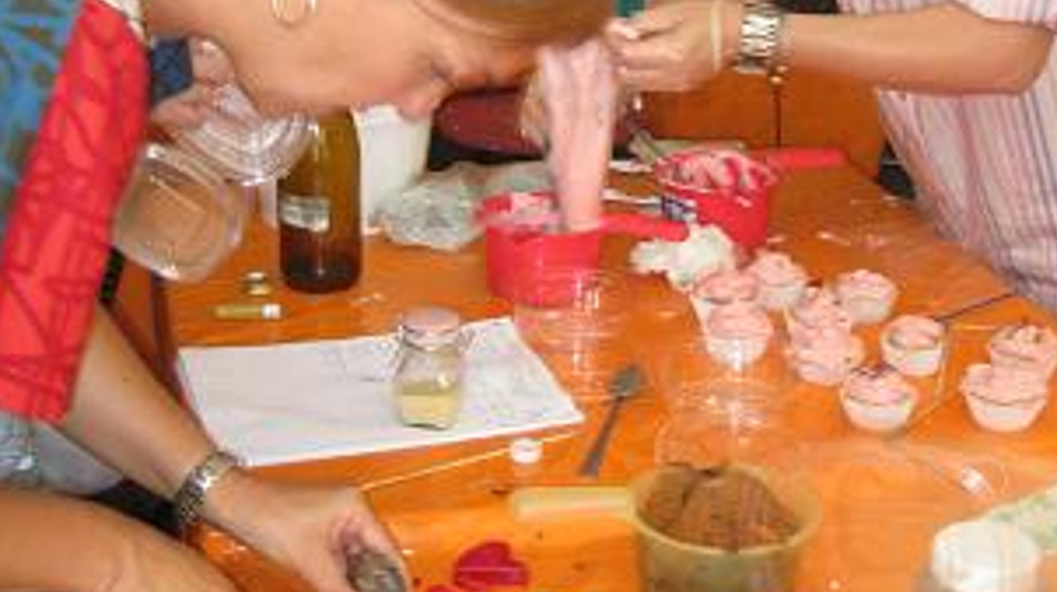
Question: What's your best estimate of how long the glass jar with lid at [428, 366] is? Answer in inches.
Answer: 3.0 inches

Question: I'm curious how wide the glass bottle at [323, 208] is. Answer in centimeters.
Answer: 5.9 centimeters

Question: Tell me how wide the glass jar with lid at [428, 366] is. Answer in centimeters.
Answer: 4.1 centimeters

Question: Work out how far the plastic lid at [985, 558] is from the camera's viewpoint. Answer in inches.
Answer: 59.7 inches

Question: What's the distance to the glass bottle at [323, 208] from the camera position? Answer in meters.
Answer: 2.044 meters

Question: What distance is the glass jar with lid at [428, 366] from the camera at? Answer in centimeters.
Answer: 182.0 centimeters

